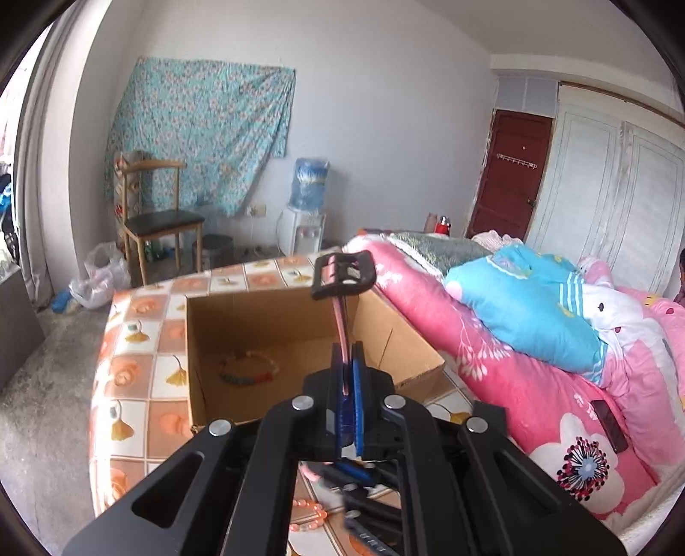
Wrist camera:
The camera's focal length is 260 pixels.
Input: Please determine whether the spot at column 174, row 124 is closer to the camera than the spot at column 497, row 436. (yes/no)
Output: No
Input: Tell which is farther away: the spot at column 486, row 193 or the spot at column 138, row 147.
Output: spot at column 486, row 193
Input: Range to the spot at column 527, row 132? Answer in m.
Output: 1.92
Input: Camera-wise, the spot at column 171, row 273 or the spot at column 430, row 196, which is closer?
Output: spot at column 171, row 273
